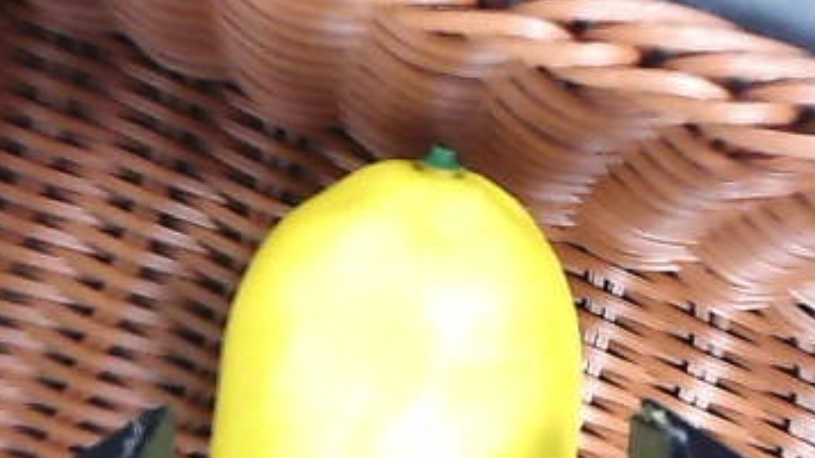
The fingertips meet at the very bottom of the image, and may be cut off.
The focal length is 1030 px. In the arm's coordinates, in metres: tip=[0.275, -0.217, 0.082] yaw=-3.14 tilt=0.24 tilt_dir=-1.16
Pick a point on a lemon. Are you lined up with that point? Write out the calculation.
Lemon: pixel (392, 415)
Where the gripper would land: (409, 418)
Error right in the image ≈ -0.002 m
Error up in the image ≈ 0.001 m
Image right, in the arm's axes = (cos(yaw), sin(yaw)) = (cos(-3.14), sin(-3.14)) = (-1.000, -0.002)
Image up, in the arm's axes = (-sin(yaw), cos(yaw)) = (0.002, -1.000)
Move = error right * image right + error up * image up = -0.002 * (-1.000, -0.002) + 0.001 * (0.002, -1.000) = (0.002, -0.001) m
Target = tip + move = (0.275, -0.217) + (0.002, -0.001) = (0.277, -0.218) m
Length of the move = sqrt(0.002^2 + (-0.001)^2) = 0.002 m
Lined up (within 0.02 m)? 0.002 < 0.02, so yes
